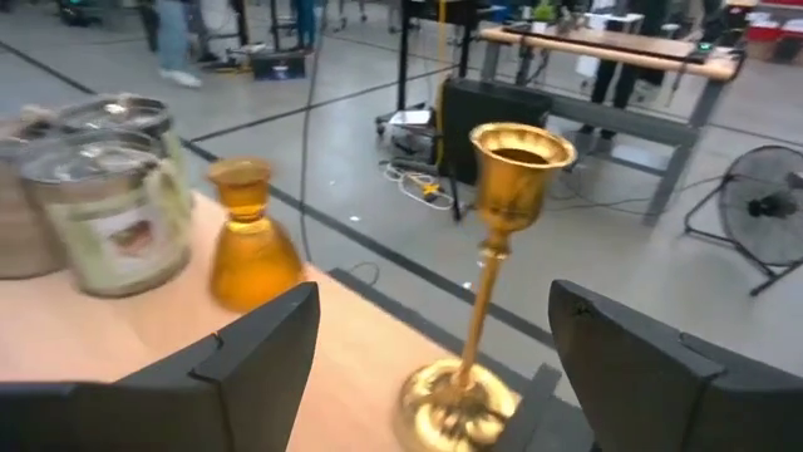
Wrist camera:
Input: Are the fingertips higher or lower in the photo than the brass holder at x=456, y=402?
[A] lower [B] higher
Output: [B]
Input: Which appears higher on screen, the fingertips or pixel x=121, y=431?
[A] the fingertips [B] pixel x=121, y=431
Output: [A]
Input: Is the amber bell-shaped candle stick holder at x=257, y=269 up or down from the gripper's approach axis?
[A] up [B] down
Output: [B]
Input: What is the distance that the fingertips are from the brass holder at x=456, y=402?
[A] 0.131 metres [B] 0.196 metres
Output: [A]
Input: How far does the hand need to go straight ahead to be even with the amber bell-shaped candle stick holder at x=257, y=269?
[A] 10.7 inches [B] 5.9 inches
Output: [B]
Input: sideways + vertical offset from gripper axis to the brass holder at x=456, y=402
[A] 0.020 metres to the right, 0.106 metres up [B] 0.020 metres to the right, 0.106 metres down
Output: [B]
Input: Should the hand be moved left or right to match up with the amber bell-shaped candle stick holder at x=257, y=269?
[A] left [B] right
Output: [A]
